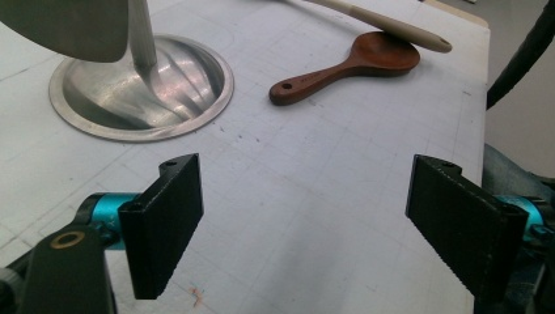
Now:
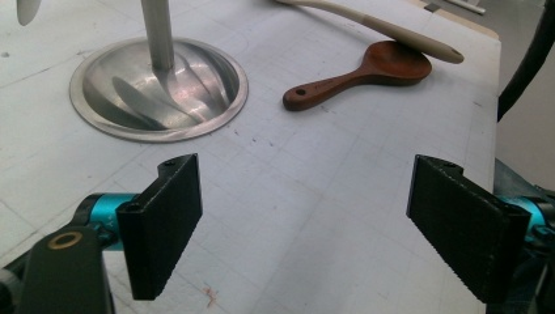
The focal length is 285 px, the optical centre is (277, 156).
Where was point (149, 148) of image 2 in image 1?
[133, 148]
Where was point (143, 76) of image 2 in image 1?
[125, 74]
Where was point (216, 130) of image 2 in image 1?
[201, 127]
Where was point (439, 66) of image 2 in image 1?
[427, 55]
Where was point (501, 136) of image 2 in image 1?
[495, 125]
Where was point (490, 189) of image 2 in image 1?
[480, 178]
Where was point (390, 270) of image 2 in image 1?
[379, 262]
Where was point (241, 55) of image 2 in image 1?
[226, 50]
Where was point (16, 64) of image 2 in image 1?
out of view
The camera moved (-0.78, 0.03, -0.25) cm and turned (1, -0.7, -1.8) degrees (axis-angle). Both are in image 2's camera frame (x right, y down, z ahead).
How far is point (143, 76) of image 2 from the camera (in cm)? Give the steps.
Match in image 1: (125, 74)
Lens distortion: small
Without the rotation = (125, 74) rotated by (-1, 0.7, 1.8) degrees = (133, 75)
Disparity in x = 133 − 143 = -10 px
Pixels from centre = 133 − 277 = -144 px
Depth = (focal length × move right − pixels from centre × move ahead) / disparity = (285 × (-0.78) − (-144) × (-0.25)) / (-10) = (-222.3 − 36) / (-10) = -258.3 / (-10) = 25.8 cm
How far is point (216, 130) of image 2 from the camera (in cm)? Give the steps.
Match in image 1: (201, 127)
Lens distortion: small
Without the rotation = (201, 127) rotated by (-1, 0.7, 1.8) degrees = (206, 130)
Disparity in x = 206 − 216 = -10 px
Pixels from centre = 206 − 277 = -71 px
Depth = (focal length × move right − pixels from centre × move ahead) / disparity = (285 × (-0.78) − (-71) × (-0.25)) / (-10) = (-222.3 − 17.75) / (-10) = -240.05 / (-10) = 24.0 cm
